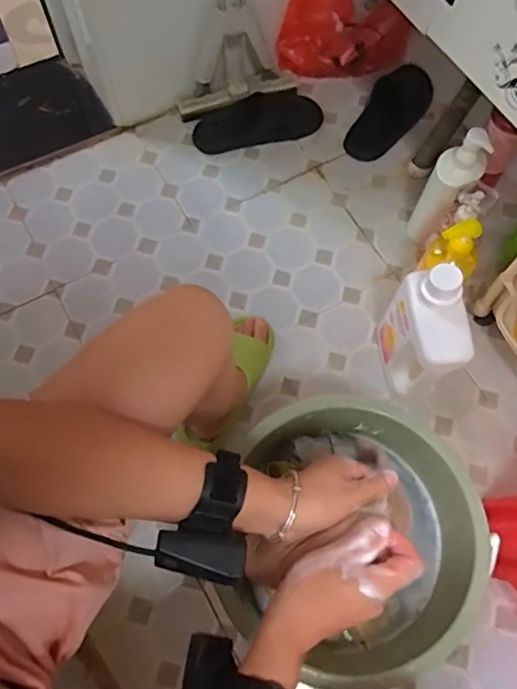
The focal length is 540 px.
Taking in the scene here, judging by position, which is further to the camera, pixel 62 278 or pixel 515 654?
pixel 62 278

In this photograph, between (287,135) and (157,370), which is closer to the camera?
(157,370)

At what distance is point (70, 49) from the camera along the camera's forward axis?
1167mm

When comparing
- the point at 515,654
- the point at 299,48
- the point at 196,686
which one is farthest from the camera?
the point at 299,48

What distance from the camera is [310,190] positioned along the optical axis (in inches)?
43.97

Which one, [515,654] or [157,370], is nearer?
[157,370]

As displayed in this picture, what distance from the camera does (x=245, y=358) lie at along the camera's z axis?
0.943 meters

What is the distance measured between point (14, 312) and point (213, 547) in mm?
761

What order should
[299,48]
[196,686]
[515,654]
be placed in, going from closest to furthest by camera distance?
[196,686] → [515,654] → [299,48]

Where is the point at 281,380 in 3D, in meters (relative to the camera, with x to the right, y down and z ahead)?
(0.042, 0.066, 1.002)

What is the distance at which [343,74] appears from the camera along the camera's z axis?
1195mm

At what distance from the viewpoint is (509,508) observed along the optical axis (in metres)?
0.812

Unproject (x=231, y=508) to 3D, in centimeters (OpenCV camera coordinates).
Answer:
(-2.2, 13.0, 43.0)

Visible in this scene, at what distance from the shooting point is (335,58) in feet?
3.753

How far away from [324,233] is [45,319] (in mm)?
564

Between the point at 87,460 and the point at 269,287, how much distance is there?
2.278 feet

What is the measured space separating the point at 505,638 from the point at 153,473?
71.5 cm

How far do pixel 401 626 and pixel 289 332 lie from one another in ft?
1.729

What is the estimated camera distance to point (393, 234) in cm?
108.0

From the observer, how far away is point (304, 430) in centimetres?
73.5

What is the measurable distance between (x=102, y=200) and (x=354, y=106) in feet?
1.914

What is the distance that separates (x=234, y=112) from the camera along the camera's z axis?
114.8cm

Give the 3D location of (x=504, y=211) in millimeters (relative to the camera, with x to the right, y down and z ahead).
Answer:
(500, -271, 1101)
